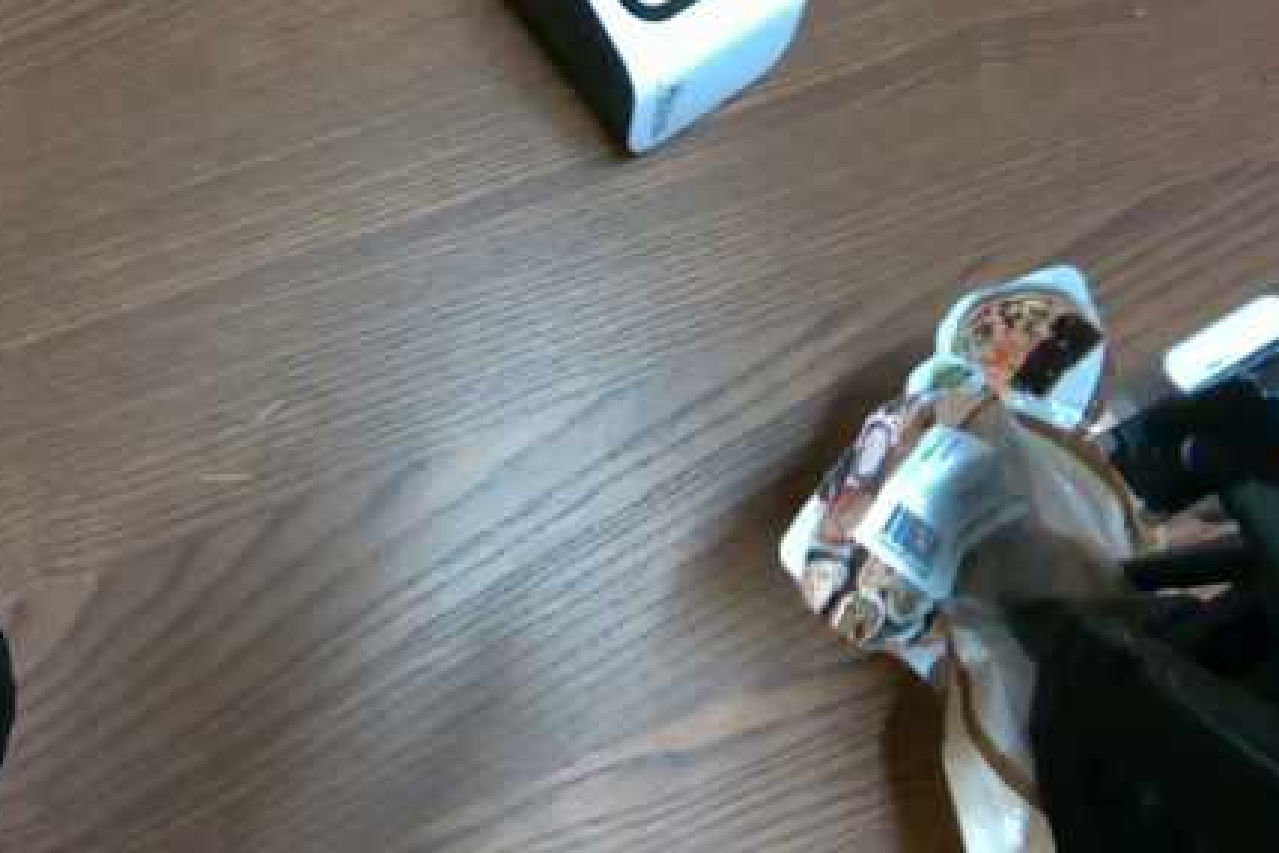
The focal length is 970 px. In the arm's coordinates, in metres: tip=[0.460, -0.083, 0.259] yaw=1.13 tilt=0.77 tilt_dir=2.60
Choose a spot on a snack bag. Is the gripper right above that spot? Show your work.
Snack bag: pixel (964, 520)
Spot straight below the gripper: (432, 638)
Error right in the image ≈ 0.156 m
Error up in the image ≈ 0.036 m
Image right, in the arm's axes = (cos(yaw), sin(yaw)) = (cos(1.13), sin(1.13)) = (0.427, 0.904)
Image up, in the arm's axes = (-sin(yaw), cos(yaw)) = (-0.904, 0.427)
Move = error right * image right + error up * image up = 0.156 * (0.427, 0.904) + 0.036 * (-0.904, 0.427) = (0.034, 0.156) m
Goal = tip + move = (0.460, -0.083) + (0.034, 0.156) = (0.494, 0.073) m
Distance to move = sqrt(0.034^2 + 0.156^2) = 0.160 m
Lined up (within 0.02 m)? 0.160 >= 0.02, so no
